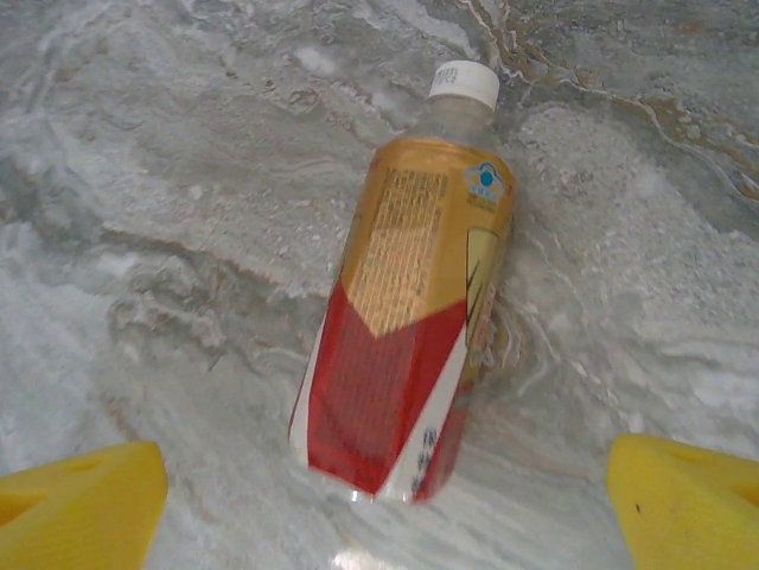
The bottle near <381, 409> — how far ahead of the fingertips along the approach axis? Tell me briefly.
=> 67 mm more.
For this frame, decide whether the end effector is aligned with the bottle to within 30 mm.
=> no
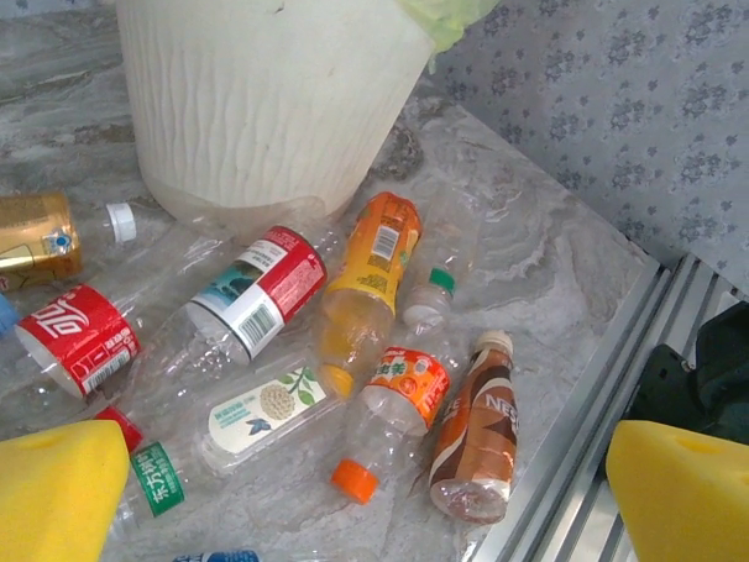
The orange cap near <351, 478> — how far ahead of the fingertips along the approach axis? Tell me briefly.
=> 166 mm more.
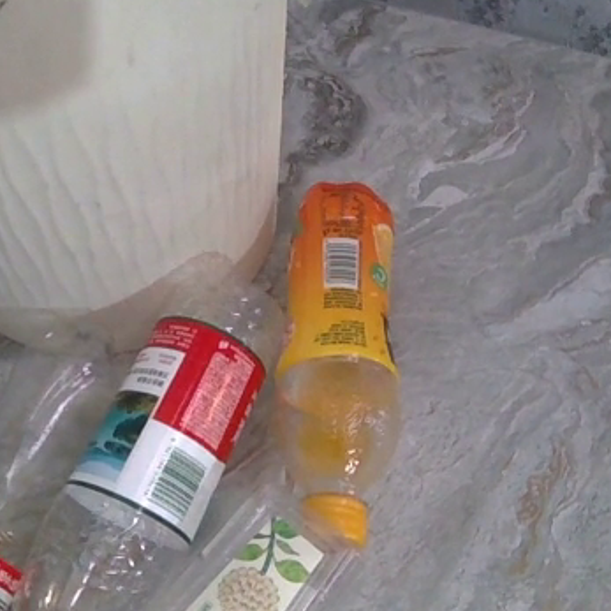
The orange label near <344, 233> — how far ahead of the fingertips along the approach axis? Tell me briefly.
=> 283 mm more.
